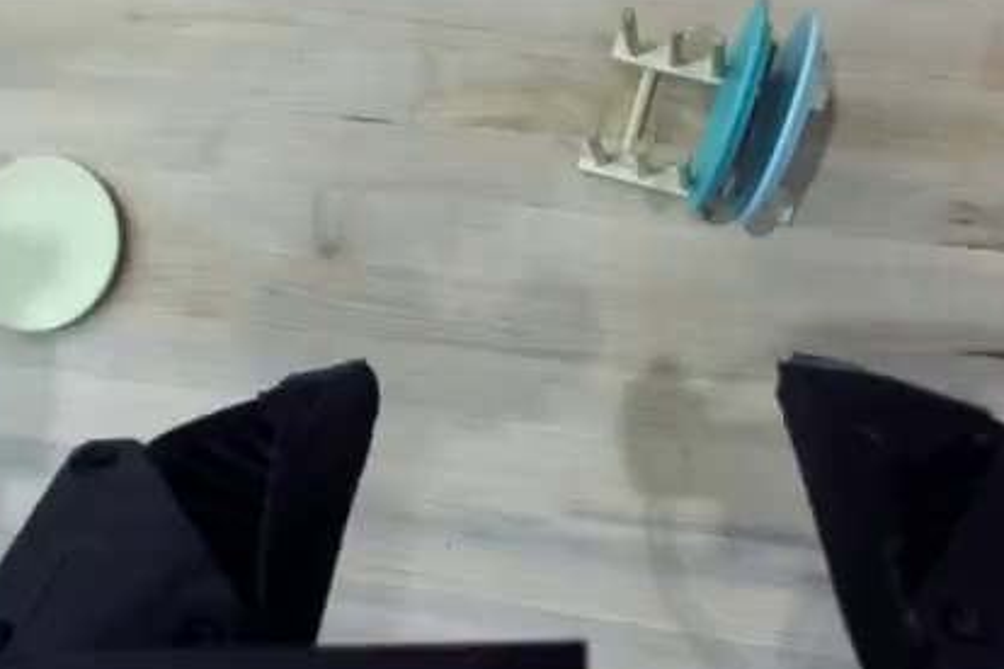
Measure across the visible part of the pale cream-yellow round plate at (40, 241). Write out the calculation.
True size ~ 11.4 cm
Edges: (38, 158), (38, 330)
Size in the image = 330 - 158 = 172 px
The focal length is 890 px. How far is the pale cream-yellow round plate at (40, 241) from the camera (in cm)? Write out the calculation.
Distance = focal length * true size / size in the image = 890 * 11.4 / 172 = 59.0 cm
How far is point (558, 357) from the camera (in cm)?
53.0
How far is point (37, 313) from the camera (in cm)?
57.9
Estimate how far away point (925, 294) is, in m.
0.503
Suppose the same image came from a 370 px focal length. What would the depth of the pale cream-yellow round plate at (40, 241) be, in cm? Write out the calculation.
Distance = focal length * true size / size in the image = 370 * 11.4 / 172 = 24.5 cm
